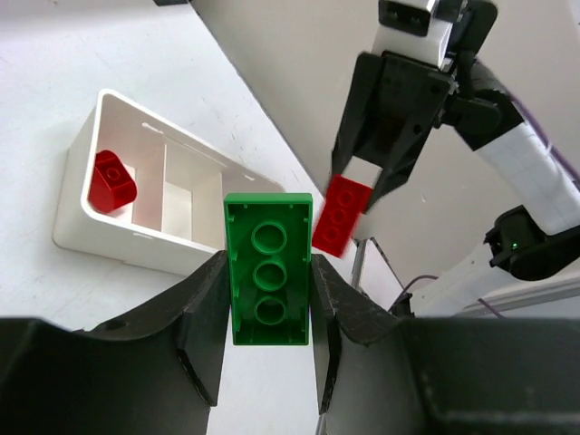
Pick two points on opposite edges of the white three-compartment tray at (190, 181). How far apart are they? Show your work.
True size ~ 16.1 cm
Opposite edges: (124, 262), (194, 136)
Size in the image = sqrt((194 - 124)**2 + (262 - 136)**2) = 144 px
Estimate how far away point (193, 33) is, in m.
0.677
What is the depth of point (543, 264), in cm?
48.1
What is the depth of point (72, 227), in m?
0.307
